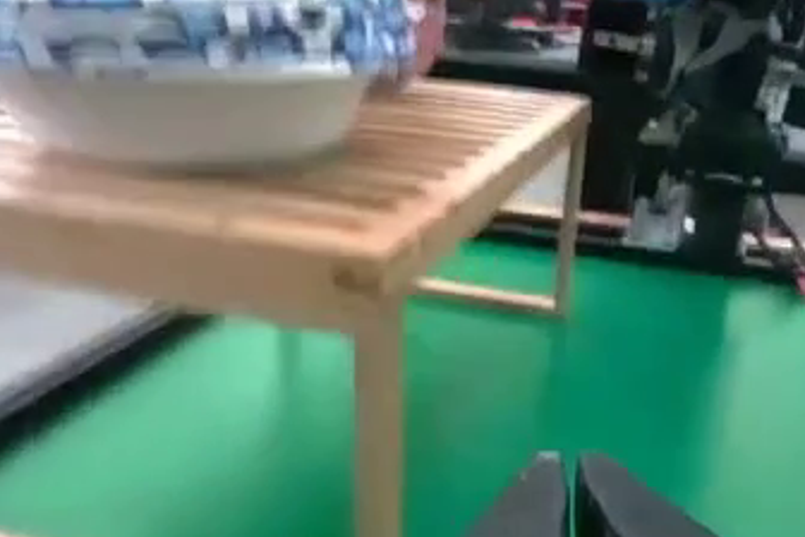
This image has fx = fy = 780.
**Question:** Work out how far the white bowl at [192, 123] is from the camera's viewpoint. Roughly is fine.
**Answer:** 25 cm

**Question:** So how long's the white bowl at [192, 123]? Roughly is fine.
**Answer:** 11 cm

